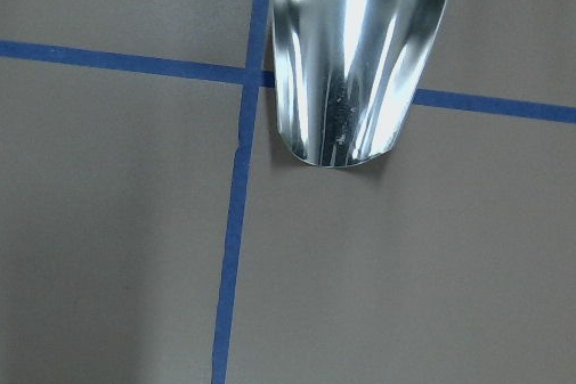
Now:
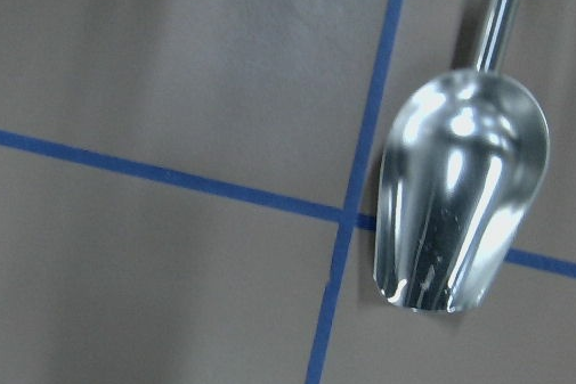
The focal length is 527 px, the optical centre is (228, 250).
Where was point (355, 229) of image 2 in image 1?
[260, 88]
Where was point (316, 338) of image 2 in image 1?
[232, 211]
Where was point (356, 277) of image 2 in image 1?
[268, 141]
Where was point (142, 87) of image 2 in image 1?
out of view
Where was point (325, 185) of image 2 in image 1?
[224, 44]
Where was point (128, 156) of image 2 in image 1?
[5, 36]
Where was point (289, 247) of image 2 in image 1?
[192, 116]
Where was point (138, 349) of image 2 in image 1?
[43, 243]
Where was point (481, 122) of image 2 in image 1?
out of view
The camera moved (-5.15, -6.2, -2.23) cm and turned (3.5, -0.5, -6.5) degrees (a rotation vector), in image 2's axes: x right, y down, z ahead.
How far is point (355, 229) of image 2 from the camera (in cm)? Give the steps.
Match in image 1: (260, 88)
Lens distortion: small
Corrected for the turn = (260, 88) rotated by (-3.5, 0.5, 6.5) degrees = (280, 127)
Parallax in y = 127 - 229 = -102 px
Pixels from centre = 127 - 250 = -123 px
Depth = (focal length * move down - pixels from centre * move ahead) / parallax = (527 * (-6.2) - (-123) * (-2.23)) / (-102) = (-3267.4 - 274.29) / (-102) = -3541.69 / (-102) = 34.7 cm
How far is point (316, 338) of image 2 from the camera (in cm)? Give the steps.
Match in image 1: (232, 211)
Lens distortion: small
Corrected for the turn = (232, 211) rotated by (-3.5, 0.5, 6.5) degrees = (239, 244)
Parallax in y = 244 - 338 = -94 px
Pixels from centre = 244 - 250 = -6 px
Depth = (focal length * move down - pixels from centre * move ahead) / parallax = (527 * (-6.2) - (-6) * (-2.23)) / (-94) = (-3267.4 - 13.38) / (-94) = -3280.78 / (-94) = 34.9 cm
